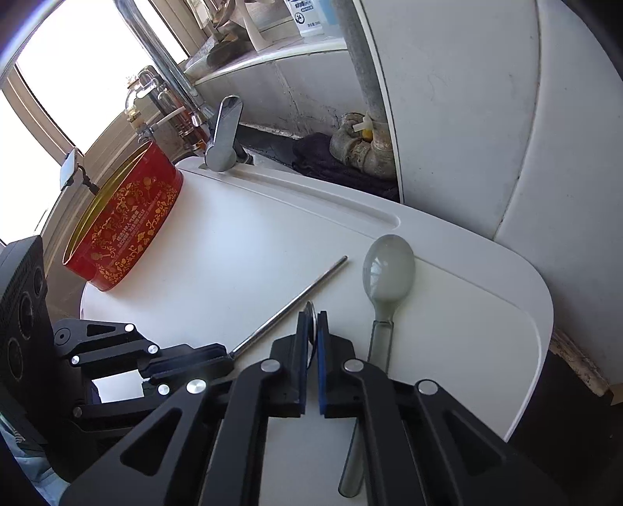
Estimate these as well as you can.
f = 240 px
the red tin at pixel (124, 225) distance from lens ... 23cm
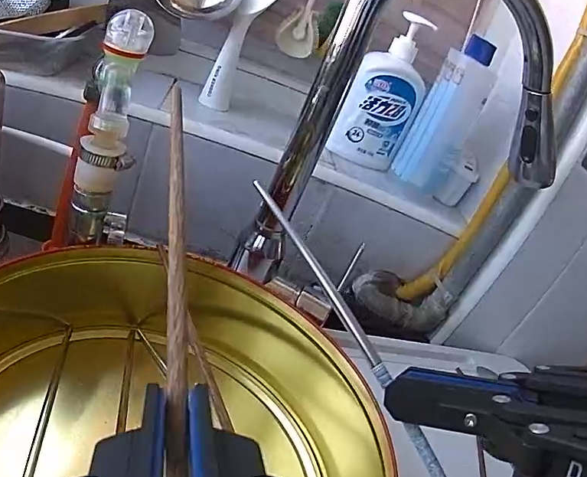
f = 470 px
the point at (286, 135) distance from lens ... 54cm
